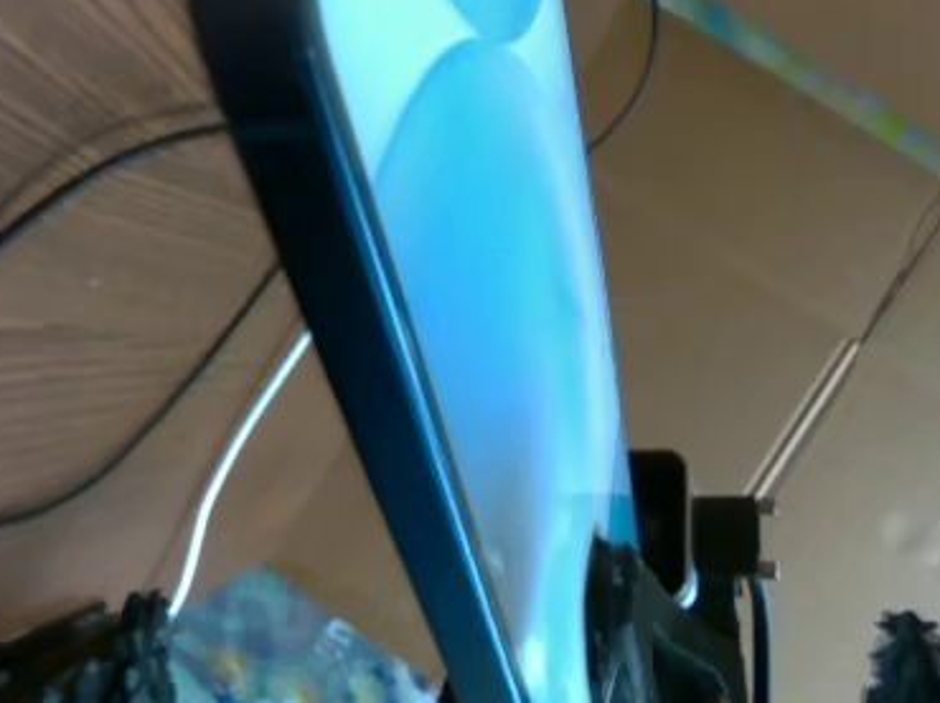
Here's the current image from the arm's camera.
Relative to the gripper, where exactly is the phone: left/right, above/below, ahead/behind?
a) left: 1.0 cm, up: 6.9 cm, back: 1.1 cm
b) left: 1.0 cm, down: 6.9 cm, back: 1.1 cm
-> a)
